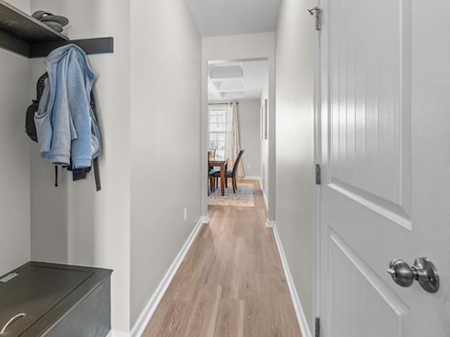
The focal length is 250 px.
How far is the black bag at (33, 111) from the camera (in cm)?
138.8
